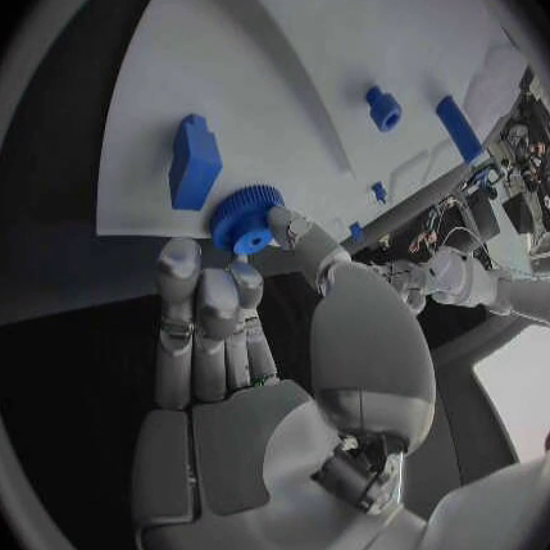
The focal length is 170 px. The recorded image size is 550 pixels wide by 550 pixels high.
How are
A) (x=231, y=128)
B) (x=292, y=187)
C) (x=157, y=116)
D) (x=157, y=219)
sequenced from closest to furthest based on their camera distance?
(x=157, y=116) → (x=231, y=128) → (x=157, y=219) → (x=292, y=187)

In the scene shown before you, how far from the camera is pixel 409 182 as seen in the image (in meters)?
0.186

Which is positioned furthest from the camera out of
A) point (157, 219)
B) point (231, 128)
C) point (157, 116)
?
point (157, 219)

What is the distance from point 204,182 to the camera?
2.17 inches

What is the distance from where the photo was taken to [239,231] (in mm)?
115

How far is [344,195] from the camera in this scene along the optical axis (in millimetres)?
174

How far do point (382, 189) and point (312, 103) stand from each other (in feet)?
0.487

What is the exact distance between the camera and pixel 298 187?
131mm

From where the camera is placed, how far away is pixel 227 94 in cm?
5.3

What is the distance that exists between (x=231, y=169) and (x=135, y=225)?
0.066 m

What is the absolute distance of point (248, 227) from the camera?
11.3 cm

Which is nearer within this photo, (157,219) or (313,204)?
(157,219)

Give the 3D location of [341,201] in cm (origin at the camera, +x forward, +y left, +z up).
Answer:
(18.5, -7.7, 6.9)

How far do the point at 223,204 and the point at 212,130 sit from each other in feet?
0.155

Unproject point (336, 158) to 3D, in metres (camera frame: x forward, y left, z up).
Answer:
(0.113, -0.045, 0.070)

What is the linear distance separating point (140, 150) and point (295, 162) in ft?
0.289

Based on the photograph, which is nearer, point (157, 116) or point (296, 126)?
point (157, 116)

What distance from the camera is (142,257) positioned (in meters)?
0.123

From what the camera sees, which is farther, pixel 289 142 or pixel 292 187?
pixel 292 187

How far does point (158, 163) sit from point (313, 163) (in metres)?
0.096

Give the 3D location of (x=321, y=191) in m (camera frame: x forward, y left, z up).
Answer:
(0.149, -0.042, 0.062)

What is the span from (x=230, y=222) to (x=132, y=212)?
6.2 cm

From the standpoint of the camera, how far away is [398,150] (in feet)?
0.400
